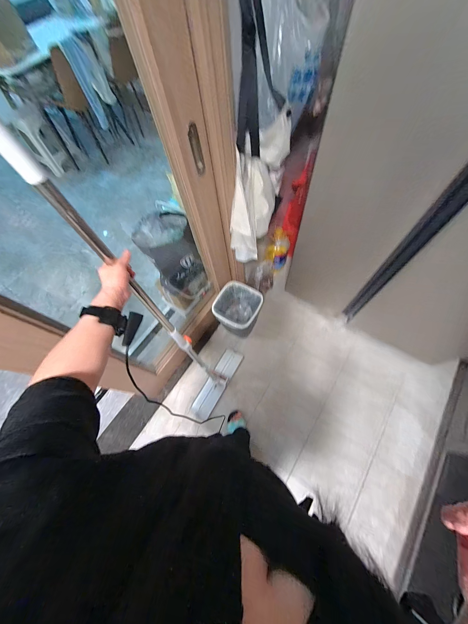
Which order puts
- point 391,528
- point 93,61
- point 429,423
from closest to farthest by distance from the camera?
point 391,528
point 429,423
point 93,61

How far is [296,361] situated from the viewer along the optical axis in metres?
1.31

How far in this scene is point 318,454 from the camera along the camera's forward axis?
3.663 feet

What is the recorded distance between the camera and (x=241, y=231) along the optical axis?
922 mm

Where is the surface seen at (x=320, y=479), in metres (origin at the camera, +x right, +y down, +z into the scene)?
(0.415, 0.804, 1.063)

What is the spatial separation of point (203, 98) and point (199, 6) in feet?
0.47

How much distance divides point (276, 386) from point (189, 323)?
618 millimetres

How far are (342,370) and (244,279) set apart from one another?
0.79 m

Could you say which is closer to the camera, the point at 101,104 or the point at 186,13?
the point at 186,13

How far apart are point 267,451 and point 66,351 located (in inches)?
42.75

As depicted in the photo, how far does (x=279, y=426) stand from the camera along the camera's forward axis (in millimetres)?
1184

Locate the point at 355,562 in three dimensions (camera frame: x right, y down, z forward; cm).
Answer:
(15.1, 31.1, 27.5)

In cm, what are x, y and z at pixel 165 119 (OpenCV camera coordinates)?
(-16.9, -47.7, 54.8)

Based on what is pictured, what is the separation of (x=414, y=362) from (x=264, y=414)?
2.844ft

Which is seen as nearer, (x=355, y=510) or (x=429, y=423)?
(x=355, y=510)

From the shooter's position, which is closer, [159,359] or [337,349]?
[159,359]

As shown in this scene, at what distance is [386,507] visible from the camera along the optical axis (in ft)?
3.28

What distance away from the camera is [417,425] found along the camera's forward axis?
3.741 ft

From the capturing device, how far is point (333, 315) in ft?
4.49

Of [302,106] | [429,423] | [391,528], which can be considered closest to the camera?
[302,106]

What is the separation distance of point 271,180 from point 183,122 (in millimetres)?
364

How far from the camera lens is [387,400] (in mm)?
1197

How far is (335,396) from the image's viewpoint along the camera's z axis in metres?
1.23
